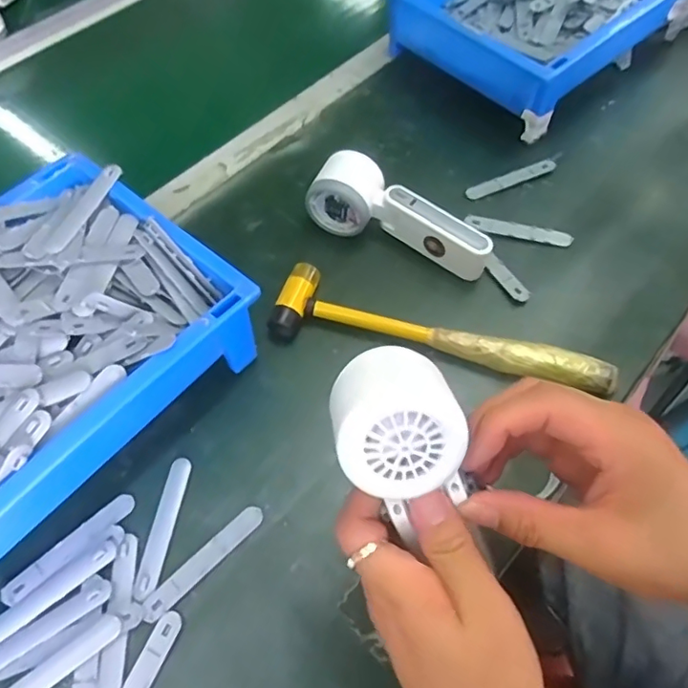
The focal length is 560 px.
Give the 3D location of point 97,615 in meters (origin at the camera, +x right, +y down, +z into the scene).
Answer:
(-0.156, 0.173, 0.355)

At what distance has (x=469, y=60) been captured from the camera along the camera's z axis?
1.803ft

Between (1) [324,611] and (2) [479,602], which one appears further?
(1) [324,611]

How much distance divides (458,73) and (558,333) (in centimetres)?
30.1

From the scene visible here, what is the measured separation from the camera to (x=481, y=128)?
1.900 ft

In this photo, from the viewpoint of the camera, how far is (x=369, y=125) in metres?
0.584

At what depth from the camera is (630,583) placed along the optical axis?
24.9 centimetres

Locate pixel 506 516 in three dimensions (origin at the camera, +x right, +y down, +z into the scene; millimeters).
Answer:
(77, 81, 264)

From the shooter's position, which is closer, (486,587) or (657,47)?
(486,587)

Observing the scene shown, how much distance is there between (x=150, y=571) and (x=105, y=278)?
0.203 m

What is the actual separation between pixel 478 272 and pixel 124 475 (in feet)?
1.082

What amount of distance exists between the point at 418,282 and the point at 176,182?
25.3 centimetres

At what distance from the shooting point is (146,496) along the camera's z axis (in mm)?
399

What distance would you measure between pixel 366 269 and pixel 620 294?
0.722 ft

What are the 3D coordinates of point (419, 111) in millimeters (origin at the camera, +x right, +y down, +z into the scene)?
(80, -245, 588)

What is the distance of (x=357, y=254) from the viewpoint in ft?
1.656

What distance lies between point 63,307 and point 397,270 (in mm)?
269

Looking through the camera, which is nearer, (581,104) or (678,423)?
(581,104)

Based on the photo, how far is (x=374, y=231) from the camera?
1.671ft

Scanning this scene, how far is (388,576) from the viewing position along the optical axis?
0.255 metres

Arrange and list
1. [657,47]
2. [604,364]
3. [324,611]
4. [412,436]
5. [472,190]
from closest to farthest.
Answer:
[412,436], [324,611], [604,364], [472,190], [657,47]

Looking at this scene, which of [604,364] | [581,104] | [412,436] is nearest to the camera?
[412,436]

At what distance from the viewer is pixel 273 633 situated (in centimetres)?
35.7
